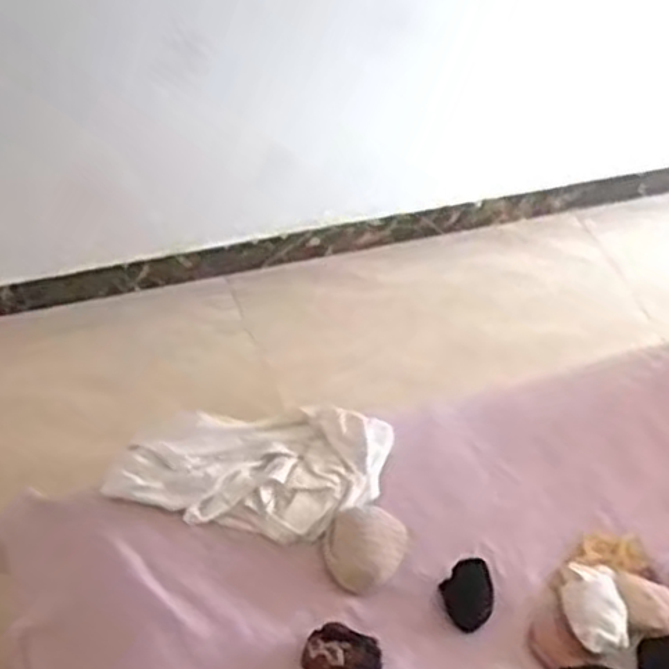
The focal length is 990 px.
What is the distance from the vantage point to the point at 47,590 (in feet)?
3.866

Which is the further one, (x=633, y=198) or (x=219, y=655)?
(x=633, y=198)

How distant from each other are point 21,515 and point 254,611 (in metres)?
0.411

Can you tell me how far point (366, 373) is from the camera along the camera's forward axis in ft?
5.981

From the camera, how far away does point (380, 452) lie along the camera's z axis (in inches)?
44.79

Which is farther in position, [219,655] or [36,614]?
[36,614]

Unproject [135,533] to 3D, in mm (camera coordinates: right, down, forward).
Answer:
(-227, 227, 1101)

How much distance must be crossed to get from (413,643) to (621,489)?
366mm

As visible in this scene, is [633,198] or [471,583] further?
[633,198]

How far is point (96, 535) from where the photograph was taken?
3.717ft

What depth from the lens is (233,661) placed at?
3.219 feet

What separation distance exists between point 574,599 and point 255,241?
3.819 feet

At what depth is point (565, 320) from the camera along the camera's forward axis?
2066 mm

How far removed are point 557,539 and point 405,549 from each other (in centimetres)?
19.9

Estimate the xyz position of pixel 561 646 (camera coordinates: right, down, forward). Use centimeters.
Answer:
(23.2, 31.8, 100.3)

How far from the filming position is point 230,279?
1985mm

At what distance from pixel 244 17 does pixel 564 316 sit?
0.852 m

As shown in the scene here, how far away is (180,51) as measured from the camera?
67.63 inches

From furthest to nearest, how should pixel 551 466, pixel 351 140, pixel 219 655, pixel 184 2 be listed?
pixel 351 140, pixel 184 2, pixel 551 466, pixel 219 655

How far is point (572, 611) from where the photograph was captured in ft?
3.308

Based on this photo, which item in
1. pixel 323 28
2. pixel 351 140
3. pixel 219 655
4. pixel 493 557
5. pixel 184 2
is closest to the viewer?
pixel 219 655

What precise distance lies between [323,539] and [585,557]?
28.9cm

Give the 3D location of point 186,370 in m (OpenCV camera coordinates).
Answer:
(-0.293, 0.072, 1.955)
